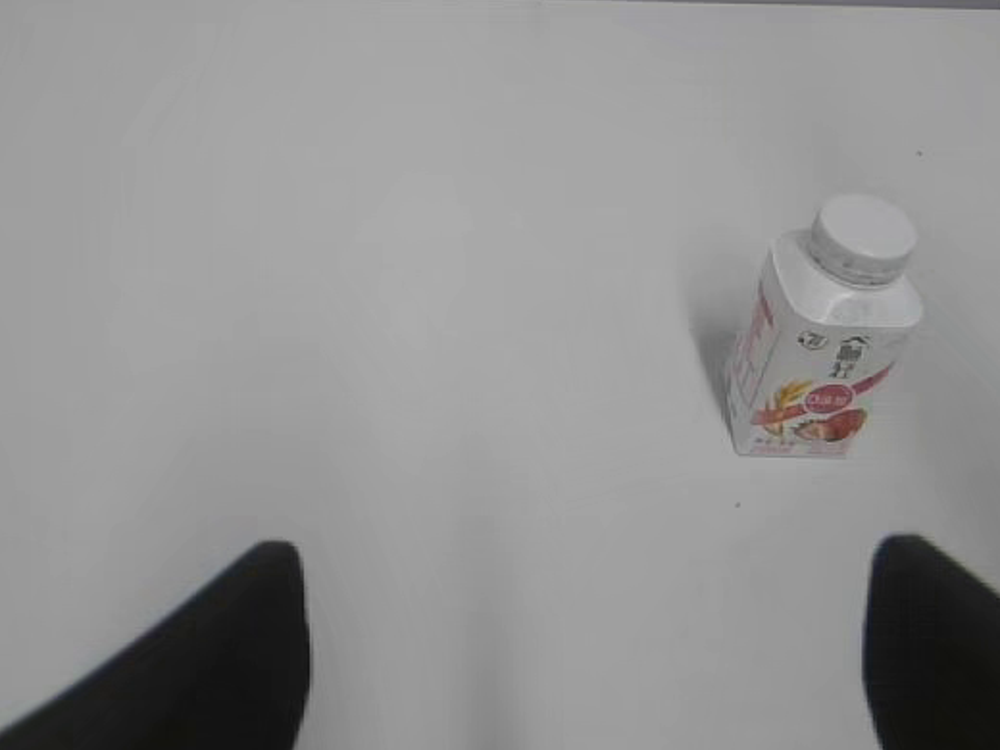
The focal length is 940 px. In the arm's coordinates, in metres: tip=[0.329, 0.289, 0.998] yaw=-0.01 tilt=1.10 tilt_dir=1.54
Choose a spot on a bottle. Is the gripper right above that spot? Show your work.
Bottle: pixel (822, 358)
Going straight down, the gripper lands: below the image
Error right in the image ≈ 0.101 m
Error up in the image ≈ 0.180 m
Image right, in the arm's axes = (cos(yaw), sin(yaw)) = (cos(-0.01), sin(-0.01)) = (1.000, -0.010)
Image up, in the arm's axes = (-sin(yaw), cos(yaw)) = (0.010, 1.000)
Move = error right × image right + error up × image up = 0.101 × (1.000, -0.010) + 0.180 × (0.010, 1.000) = (0.103, 0.179) m
New position = tip + move = (0.329, 0.289) + (0.103, 0.179) = (0.432, 0.468) m
Distance to move = √(0.103² + 0.179²) = 0.207 m
Lined up (within 0.02 m)? 0.207 ≥ 0.02, so no
